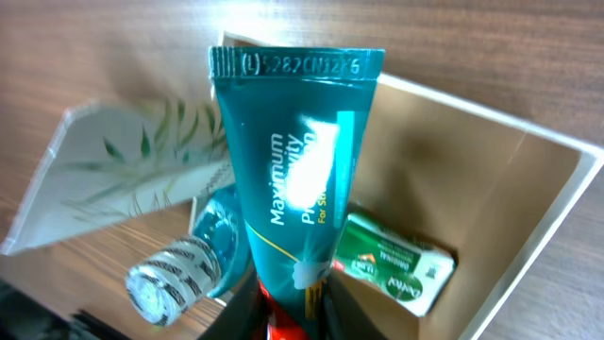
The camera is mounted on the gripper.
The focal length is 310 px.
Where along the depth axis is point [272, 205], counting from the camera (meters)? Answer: It's about 0.064m away.
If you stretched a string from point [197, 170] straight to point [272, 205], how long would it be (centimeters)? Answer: It comes to 6.6cm.
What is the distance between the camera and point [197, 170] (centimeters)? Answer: That's 12.0cm.
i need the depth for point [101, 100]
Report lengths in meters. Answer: I'd say 0.373m.
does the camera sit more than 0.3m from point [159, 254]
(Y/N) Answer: N
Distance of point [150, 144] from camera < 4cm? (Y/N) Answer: N
